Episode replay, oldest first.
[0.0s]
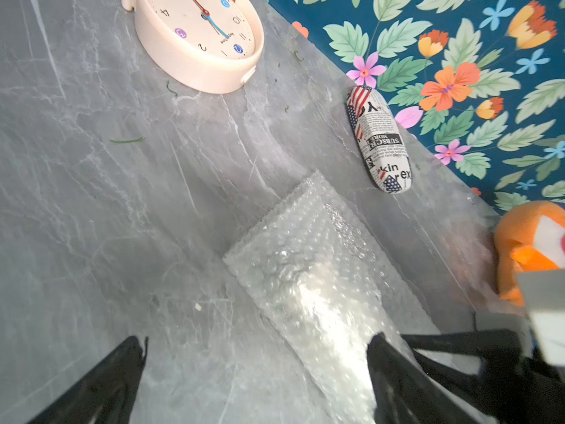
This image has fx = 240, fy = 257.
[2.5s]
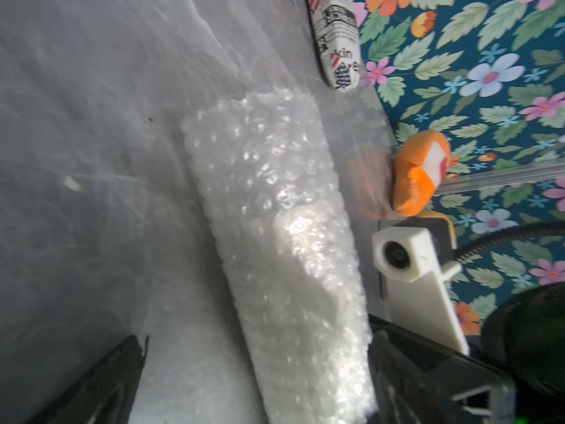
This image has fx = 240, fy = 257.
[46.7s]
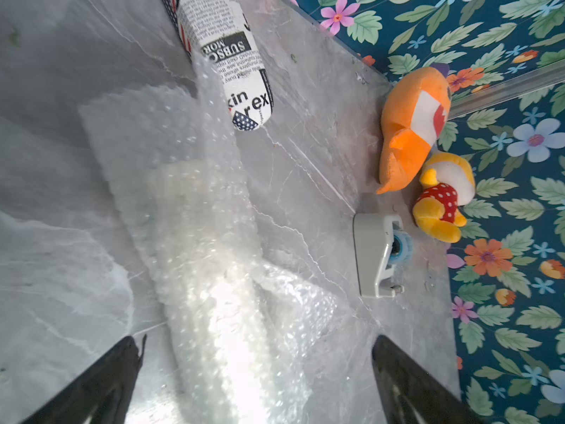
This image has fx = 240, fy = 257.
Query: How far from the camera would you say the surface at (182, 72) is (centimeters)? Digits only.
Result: 21.2
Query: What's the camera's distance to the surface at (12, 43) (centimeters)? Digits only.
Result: 13.7
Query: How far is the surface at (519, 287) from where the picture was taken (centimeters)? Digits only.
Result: 59.0
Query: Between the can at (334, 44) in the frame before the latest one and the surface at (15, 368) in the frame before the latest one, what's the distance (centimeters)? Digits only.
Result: 32.2
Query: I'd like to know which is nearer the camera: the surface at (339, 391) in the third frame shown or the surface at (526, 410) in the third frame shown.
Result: surface at (339, 391) in the third frame shown
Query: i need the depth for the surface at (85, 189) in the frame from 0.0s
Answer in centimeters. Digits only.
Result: 15.2
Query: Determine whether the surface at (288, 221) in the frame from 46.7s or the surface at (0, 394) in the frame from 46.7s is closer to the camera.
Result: surface at (0, 394) in the frame from 46.7s
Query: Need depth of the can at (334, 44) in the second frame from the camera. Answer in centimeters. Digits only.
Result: 26.3
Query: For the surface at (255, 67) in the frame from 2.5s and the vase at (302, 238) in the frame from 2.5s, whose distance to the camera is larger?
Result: surface at (255, 67) in the frame from 2.5s
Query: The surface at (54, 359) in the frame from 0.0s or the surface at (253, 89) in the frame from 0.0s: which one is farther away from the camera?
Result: surface at (253, 89) in the frame from 0.0s
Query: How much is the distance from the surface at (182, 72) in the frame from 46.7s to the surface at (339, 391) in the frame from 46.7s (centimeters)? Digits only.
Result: 38.9
